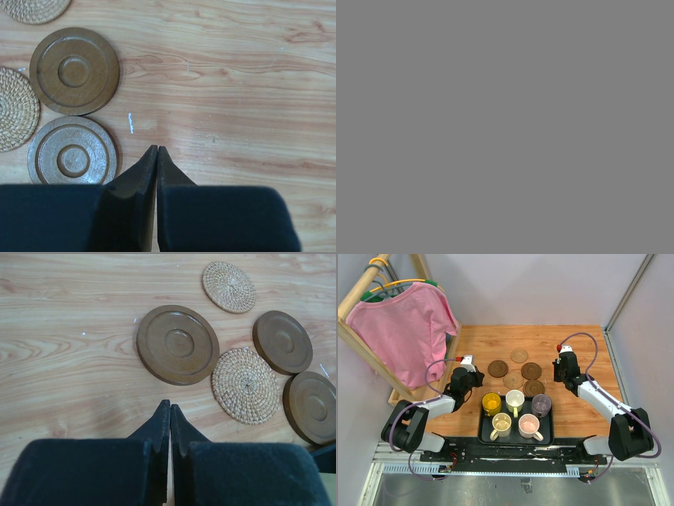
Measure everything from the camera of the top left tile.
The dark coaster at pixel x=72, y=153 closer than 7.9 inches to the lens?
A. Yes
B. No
B.
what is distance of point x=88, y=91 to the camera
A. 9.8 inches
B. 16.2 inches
A.
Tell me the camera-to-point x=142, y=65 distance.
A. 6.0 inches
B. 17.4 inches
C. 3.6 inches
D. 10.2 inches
D.
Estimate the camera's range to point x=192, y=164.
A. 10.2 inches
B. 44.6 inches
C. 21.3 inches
A.
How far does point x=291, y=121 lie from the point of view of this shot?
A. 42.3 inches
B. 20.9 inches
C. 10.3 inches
C.
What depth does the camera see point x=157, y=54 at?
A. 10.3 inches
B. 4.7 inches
A.
